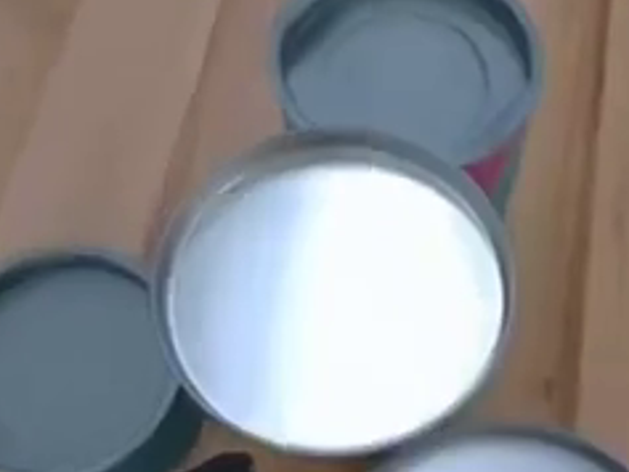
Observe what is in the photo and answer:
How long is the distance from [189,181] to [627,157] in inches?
5.71

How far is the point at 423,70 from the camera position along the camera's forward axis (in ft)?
0.691

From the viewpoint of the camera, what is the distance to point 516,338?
0.258 meters

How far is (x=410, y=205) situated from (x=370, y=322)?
1.02 inches

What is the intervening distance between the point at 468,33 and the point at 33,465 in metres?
0.151

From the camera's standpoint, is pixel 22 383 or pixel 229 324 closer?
pixel 229 324

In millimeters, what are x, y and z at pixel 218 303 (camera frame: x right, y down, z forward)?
(-17, 13, 167)

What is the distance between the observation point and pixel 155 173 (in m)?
0.294

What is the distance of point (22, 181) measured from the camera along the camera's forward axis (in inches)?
11.64

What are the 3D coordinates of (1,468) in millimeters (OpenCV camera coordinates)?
(-75, 58, 225)

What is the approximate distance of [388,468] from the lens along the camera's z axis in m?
0.149

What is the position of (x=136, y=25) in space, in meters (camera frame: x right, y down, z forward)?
(-0.058, -0.071, 0.323)

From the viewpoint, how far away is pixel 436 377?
15.5 centimetres

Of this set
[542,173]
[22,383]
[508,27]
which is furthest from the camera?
[542,173]

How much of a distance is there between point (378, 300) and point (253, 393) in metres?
0.029

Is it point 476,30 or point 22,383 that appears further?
point 22,383

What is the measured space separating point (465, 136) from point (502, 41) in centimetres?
2.9

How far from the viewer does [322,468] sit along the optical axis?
18.6cm

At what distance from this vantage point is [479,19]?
214 millimetres

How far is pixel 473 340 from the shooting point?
0.516ft

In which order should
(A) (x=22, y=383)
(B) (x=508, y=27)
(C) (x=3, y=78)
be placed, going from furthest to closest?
(C) (x=3, y=78) > (A) (x=22, y=383) > (B) (x=508, y=27)

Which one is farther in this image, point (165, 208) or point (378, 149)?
point (165, 208)

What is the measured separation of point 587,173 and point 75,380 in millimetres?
170
